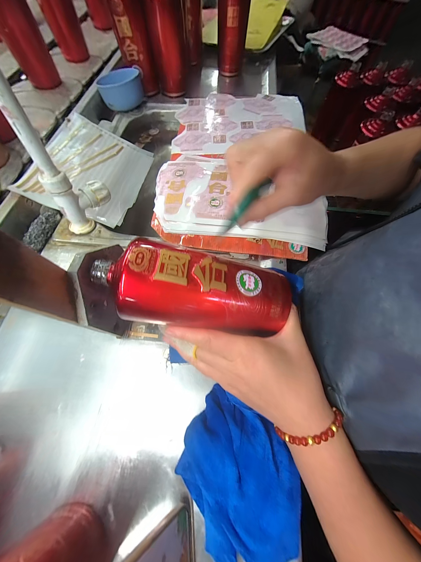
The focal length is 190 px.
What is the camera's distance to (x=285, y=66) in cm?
115.8

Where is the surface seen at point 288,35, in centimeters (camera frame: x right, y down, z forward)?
(28.4, -89.9, 69.4)

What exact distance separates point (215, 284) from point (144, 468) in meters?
0.223

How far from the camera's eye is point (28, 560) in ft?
0.448

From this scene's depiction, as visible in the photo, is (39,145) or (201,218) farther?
(201,218)

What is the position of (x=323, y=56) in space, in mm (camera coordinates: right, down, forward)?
(741, -1475, 1245)

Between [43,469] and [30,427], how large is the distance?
0.157 ft

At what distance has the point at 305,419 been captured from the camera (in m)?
0.164

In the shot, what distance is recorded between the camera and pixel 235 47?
52.1 cm

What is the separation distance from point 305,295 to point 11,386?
401mm

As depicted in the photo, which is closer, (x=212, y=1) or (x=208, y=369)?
(x=208, y=369)

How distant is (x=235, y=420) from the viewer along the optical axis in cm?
20.5

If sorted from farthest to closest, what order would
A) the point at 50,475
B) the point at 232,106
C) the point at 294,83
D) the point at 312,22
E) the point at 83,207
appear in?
1. the point at 312,22
2. the point at 294,83
3. the point at 232,106
4. the point at 83,207
5. the point at 50,475

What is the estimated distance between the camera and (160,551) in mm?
157

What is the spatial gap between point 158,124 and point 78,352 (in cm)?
60.1

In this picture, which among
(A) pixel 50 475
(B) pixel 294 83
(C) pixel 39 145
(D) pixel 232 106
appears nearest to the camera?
(A) pixel 50 475

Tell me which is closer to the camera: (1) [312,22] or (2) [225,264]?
(2) [225,264]

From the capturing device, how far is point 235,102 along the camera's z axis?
1.630ft

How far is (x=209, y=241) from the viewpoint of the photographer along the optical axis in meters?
0.326

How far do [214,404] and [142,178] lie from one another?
0.481 metres

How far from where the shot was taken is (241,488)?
176 millimetres

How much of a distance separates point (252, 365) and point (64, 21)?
2.786 feet

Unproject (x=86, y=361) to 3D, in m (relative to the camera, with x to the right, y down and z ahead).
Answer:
(-0.168, 0.109, 0.258)
